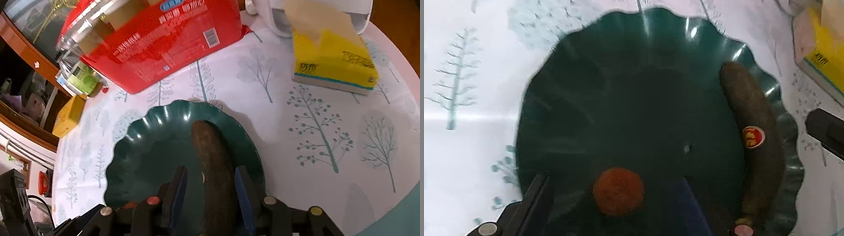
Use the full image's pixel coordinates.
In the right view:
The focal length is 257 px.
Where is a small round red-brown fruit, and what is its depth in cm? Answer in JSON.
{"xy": [617, 192], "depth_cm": 15.0}
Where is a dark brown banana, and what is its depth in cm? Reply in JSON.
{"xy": [758, 141], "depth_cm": 18.4}
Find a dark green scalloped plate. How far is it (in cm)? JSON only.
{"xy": [635, 99], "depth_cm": 20.0}
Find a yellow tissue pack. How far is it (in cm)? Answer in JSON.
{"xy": [831, 66], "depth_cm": 24.7}
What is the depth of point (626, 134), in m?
0.19
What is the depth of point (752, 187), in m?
0.18
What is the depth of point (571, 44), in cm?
18.3
